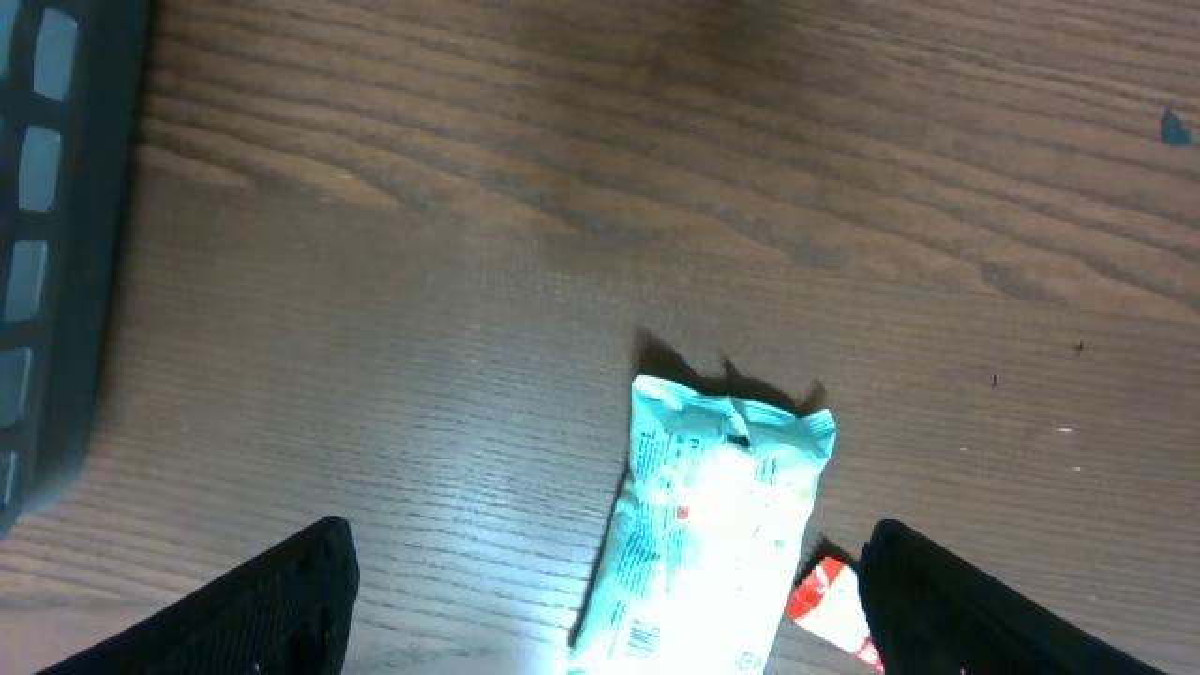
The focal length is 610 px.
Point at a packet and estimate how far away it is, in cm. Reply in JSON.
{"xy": [726, 456], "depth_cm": 23.0}
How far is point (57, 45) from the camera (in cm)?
19.1
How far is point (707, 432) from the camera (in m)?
0.232
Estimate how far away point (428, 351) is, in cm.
25.3
